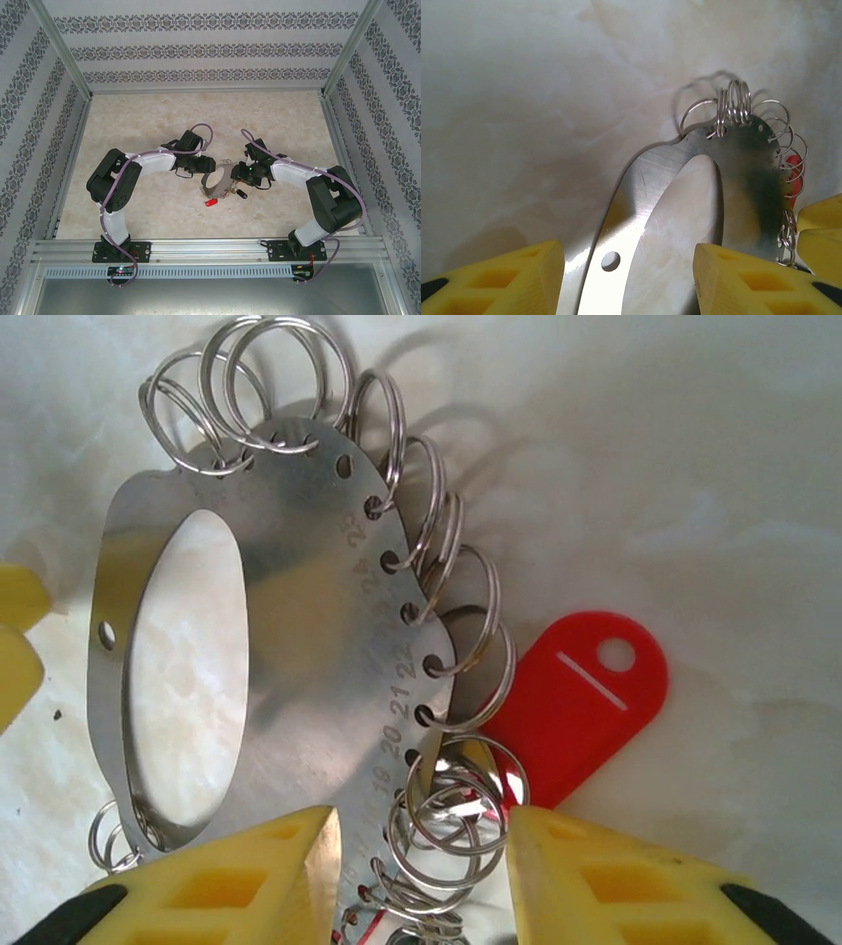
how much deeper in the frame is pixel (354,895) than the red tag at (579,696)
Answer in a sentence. In this image, pixel (354,895) is behind the red tag at (579,696) by roughly 38 mm.
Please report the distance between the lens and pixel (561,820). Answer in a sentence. Pixel (561,820) sits 82 mm from the camera.
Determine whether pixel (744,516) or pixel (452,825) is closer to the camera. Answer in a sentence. Comparing pixel (744,516) and pixel (452,825), the smaller distance from the camera belongs to pixel (744,516).
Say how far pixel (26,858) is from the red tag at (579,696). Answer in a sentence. The vector from pixel (26,858) to the red tag at (579,696) has a length of 289 mm.
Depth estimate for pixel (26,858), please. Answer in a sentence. The distance from the camera to pixel (26,858) is 249 mm.
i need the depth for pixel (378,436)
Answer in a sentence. In camera coordinates, pixel (378,436) has a depth of 94 mm.
